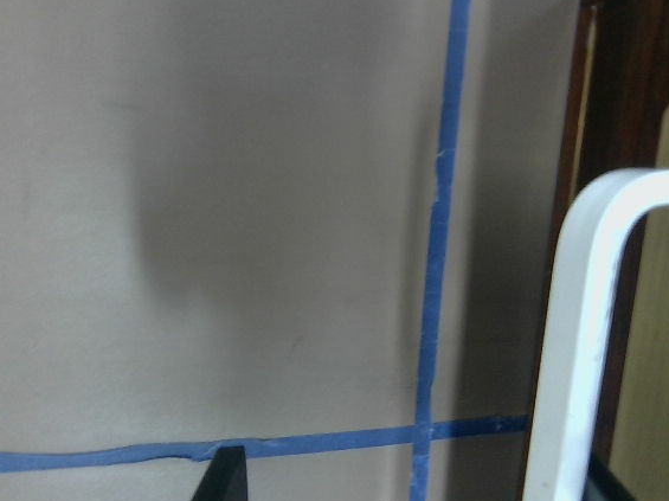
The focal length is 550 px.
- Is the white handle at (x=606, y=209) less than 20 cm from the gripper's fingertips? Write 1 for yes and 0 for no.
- 1
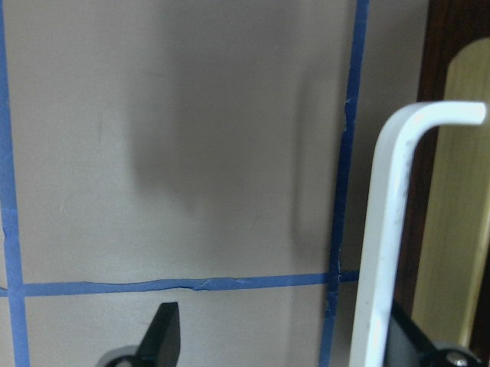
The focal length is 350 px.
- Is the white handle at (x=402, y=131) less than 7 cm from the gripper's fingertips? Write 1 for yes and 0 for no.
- 0
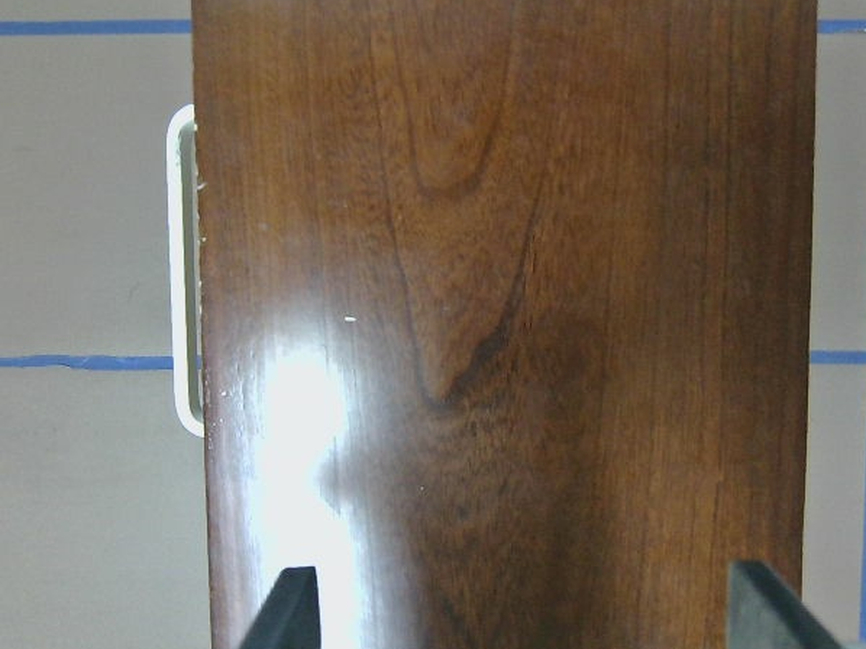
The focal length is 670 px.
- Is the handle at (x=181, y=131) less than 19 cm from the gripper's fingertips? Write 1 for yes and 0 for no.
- 0
